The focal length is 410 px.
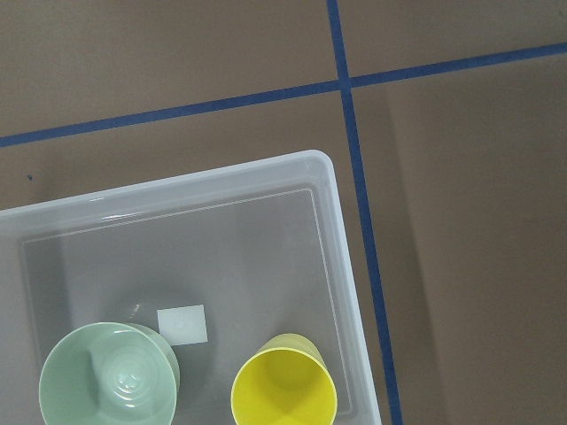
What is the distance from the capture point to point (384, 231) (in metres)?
0.383

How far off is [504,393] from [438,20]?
1.144 ft

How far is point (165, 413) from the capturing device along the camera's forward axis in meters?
0.365

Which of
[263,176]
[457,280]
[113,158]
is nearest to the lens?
[263,176]

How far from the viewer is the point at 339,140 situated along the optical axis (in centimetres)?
38.8

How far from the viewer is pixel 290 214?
38.9 centimetres

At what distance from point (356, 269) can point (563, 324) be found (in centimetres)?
19.1

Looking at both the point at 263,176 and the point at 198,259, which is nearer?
the point at 263,176

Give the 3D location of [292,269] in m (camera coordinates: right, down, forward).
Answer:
(0.009, 0.052, 0.387)

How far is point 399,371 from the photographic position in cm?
37.9

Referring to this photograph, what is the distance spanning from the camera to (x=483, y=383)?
373 millimetres

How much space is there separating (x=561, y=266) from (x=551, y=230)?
0.109 feet

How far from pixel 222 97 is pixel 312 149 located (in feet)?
0.328

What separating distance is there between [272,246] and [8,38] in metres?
0.342

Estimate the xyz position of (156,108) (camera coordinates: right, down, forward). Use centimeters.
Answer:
(-12.4, -10.3, 40.2)

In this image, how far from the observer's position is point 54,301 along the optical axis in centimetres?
40.3

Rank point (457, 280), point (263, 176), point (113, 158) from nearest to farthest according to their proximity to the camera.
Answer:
point (263, 176), point (457, 280), point (113, 158)

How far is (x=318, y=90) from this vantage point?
0.391m

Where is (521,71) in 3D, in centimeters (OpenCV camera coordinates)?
(21.9, -13.2, 37.8)

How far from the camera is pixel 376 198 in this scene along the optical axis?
0.385 meters

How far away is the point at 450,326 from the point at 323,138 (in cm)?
20.9

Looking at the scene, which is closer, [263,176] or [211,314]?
[263,176]
